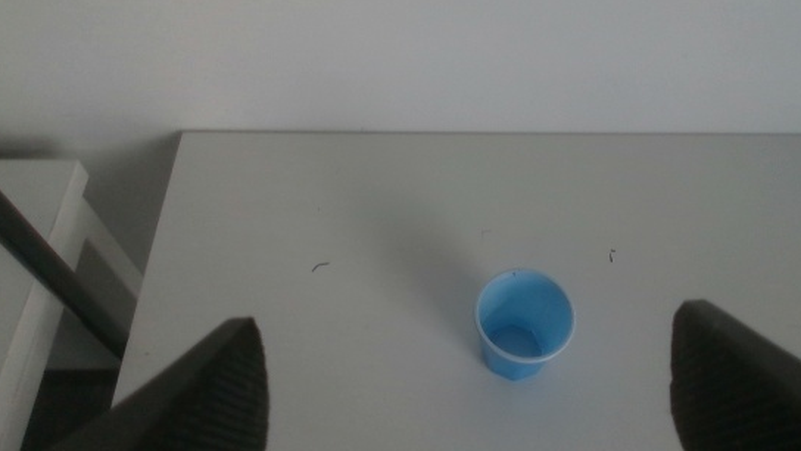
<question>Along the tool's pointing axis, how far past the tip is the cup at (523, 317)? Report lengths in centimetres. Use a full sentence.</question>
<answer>Projected onto the approach axis, the distance from the fingertips to the cup at (523, 317) comes to 34.4 cm.</answer>
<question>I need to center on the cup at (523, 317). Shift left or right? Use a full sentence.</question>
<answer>With respect to the fingers, the cup at (523, 317) is located on the right.</answer>
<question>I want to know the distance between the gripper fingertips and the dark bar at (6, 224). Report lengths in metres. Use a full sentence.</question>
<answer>The gap between the jaw tips and the dark bar at (6, 224) is about 0.377 m.</answer>
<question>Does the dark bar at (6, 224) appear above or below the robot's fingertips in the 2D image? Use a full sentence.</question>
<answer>The dark bar at (6, 224) appears above the robot's fingertips in the 2D image.</answer>
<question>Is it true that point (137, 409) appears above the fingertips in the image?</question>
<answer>No.</answer>
